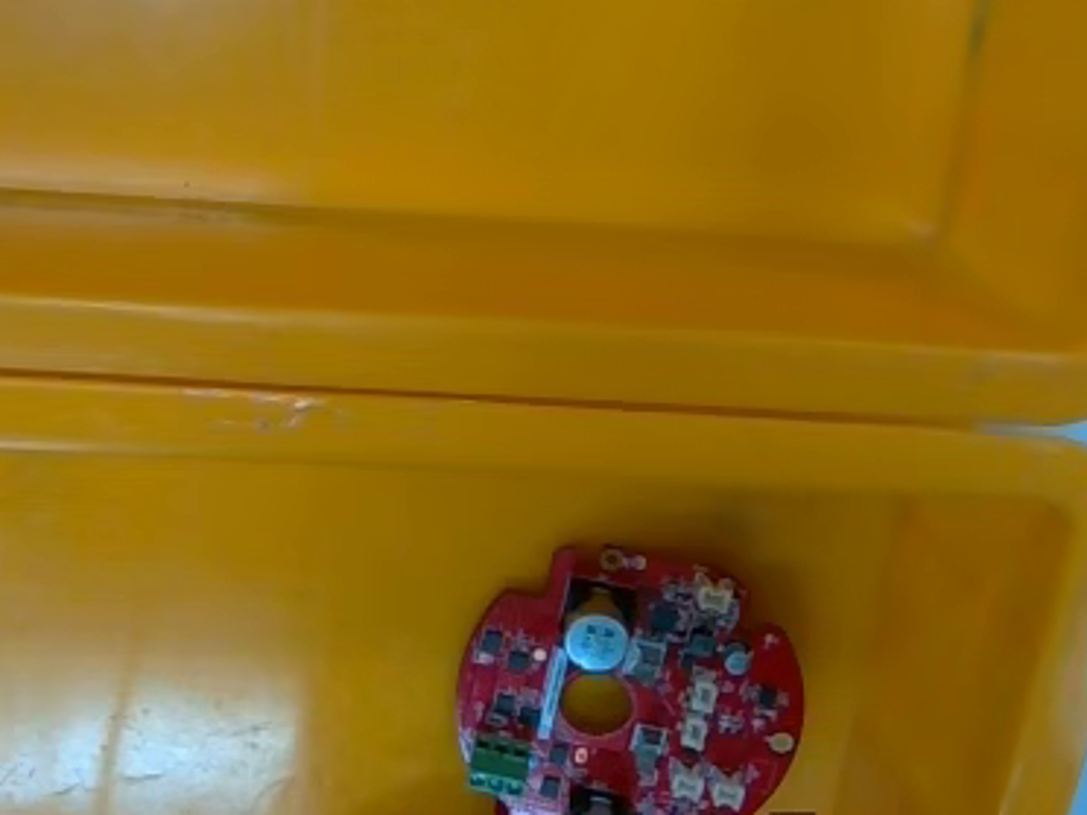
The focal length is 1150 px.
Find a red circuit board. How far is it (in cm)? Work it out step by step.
Location: (693, 676)
Opposite edges: (471, 641), (791, 761)
Span in the image = √((791 - 471)² + (761 - 641)²) = 342 px
Actual span ≈ 9.1 cm
Distance = focal length · actual span / span in the image = 1150 · 9.1 / 342 = 30.6 cm
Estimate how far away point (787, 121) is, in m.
0.270
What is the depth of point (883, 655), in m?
0.306
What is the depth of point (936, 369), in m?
0.220
